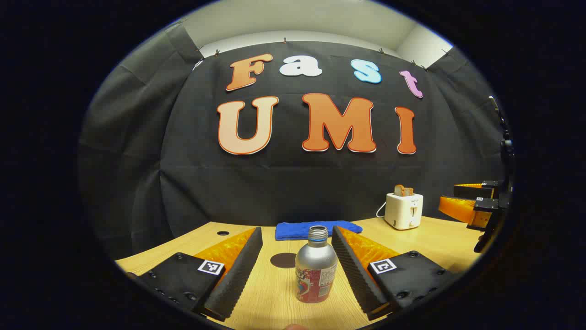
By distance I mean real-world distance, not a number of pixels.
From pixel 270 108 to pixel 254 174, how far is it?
0.35 metres

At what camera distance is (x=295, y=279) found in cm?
24.0

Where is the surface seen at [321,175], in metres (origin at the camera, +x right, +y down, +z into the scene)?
(0.122, 0.032, 0.625)

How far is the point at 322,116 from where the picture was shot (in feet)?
2.01

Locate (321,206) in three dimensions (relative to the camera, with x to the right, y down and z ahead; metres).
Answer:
(0.128, 0.190, 0.633)

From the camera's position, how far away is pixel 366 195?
637mm

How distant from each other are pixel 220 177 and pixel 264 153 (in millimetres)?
244

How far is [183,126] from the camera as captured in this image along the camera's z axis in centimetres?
59.7

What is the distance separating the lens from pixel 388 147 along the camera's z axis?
62.6cm

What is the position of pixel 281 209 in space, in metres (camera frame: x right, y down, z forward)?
(-0.051, 0.204, 0.628)

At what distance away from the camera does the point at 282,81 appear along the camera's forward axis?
626 mm

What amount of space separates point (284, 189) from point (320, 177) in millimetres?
165

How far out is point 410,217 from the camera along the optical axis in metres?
0.43

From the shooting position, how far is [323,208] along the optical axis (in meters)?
0.64

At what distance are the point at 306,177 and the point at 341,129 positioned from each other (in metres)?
0.29

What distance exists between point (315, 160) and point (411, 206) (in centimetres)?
48.3

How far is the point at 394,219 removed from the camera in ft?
1.59

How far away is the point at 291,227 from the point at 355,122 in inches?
23.67
